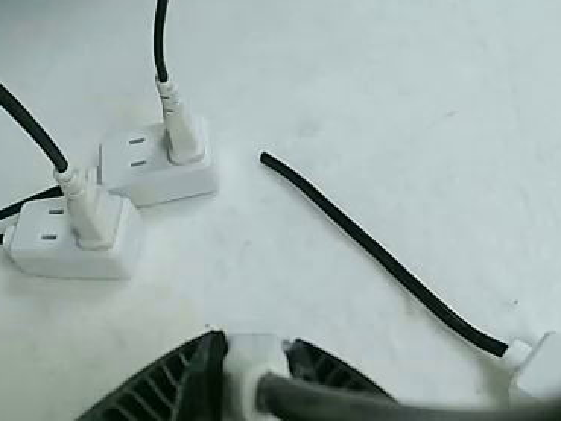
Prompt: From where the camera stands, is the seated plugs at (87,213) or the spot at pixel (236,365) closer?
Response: The spot at pixel (236,365).

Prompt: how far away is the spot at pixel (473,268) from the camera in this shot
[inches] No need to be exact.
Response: 10 inches.

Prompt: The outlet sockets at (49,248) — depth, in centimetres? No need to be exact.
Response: 27 centimetres.

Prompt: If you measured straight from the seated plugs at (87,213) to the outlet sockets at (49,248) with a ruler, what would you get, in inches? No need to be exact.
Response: 1 inch.

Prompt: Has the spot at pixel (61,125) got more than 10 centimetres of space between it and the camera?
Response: Yes.

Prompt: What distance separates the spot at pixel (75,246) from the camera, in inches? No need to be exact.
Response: 10 inches.

